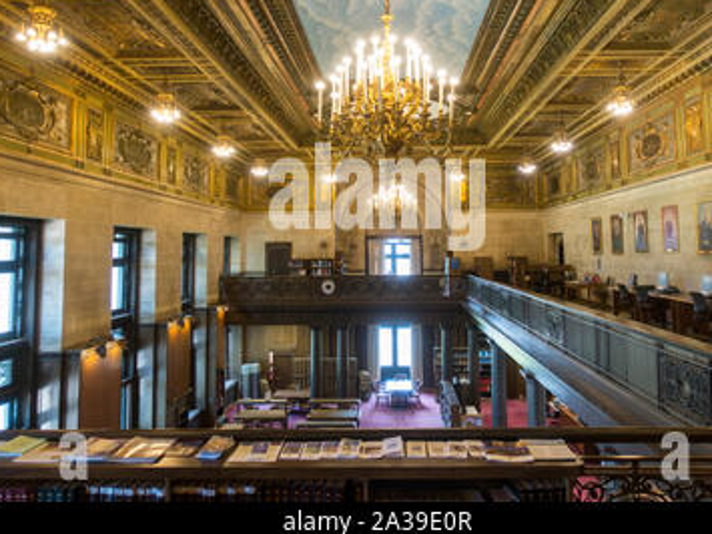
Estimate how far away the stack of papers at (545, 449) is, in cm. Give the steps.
Edge pixels: (519, 442), (577, 460)
Real size: about 32.2 cm
Size in pixels = sqrt((577 - 519)^2 + (460 - 442)^2) = 61 px
Focal length: about 470 px
Depth = focal length * real size / size in pixels = 470 * 32.2 / 61 = 248.1 cm
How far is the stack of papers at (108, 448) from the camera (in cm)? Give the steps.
Edge pixels: (87, 445), (123, 444)
Real size: about 20.3 cm
Size in pixels = sqrt((123 - 87)^2 + (445 - 444)^2) = 36 px
Depth = focal length * real size / size in pixels = 470 * 20.3 / 36 = 265.0 cm
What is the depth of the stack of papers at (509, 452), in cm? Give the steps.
Edge pixels: (484, 455), (533, 455)
Real size: about 25.6 cm
Size in pixels = 533 - 484 = 49 px
Depth = focal length * real size / size in pixels = 470 * 25.6 / 49 = 245.6 cm
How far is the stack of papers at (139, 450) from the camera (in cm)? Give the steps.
Edge pixels: (111, 460), (175, 439)
Real size: about 36.9 cm
Size in pixels = sqrt((175 - 111)^2 + (460 - 439)^2) = 67 px
Depth = focal length * real size / size in pixels = 470 * 36.9 / 67 = 258.9 cm
